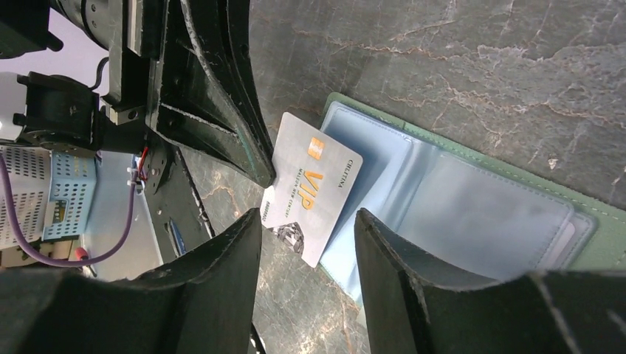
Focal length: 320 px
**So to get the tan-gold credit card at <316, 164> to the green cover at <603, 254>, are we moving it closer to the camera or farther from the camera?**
closer

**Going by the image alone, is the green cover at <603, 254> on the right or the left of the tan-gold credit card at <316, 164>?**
right

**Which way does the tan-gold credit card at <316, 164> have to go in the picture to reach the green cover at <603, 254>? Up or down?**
down

